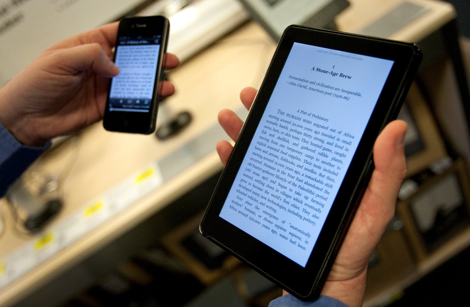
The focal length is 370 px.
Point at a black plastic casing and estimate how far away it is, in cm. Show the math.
Location: (352, 180)
Edge pixels: (261, 274), (372, 38)
Size in pixels = √((372 − 261)² + (274 − 38)²) = 261 px
Real size ≈ 18.8 cm
Depth = focal length × real size ÷ size in pixels = 370 × 18.8 ÷ 261 = 26.7 cm
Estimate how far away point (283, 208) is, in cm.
28.4
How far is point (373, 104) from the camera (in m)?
0.26
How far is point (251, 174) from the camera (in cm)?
30.6
